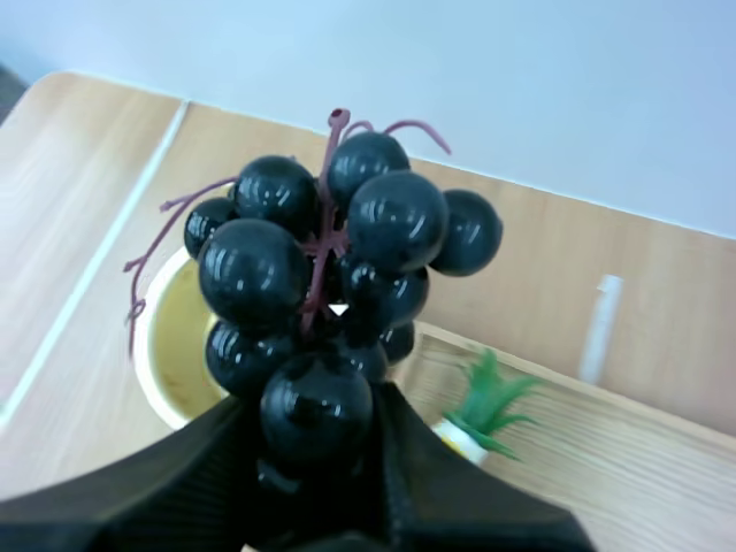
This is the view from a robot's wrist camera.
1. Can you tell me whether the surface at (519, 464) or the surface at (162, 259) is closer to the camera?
surface at (519, 464)
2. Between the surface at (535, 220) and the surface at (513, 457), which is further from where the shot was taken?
surface at (535, 220)
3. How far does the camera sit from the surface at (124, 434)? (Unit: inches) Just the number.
14.5
